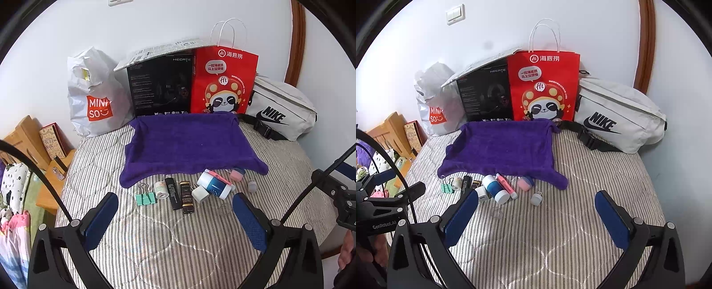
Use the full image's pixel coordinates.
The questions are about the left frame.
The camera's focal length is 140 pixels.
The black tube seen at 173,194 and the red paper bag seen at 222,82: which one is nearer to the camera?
Pretty sure it's the black tube.
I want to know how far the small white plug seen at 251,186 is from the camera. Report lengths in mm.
Estimated at 295 millimetres.
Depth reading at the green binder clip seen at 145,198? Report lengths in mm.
Around 285 millimetres.
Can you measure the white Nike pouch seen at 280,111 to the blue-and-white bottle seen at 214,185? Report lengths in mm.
Somewhere around 402 millimetres.
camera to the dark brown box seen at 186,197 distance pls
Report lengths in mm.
The camera is 290 millimetres from the dark brown box seen at 186,197.
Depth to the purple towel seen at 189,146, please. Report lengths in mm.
I'd estimate 395 millimetres.
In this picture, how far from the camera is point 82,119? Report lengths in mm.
The camera is 375 millimetres from point 82,119.
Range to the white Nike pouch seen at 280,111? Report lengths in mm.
Somewhere near 386 millimetres.
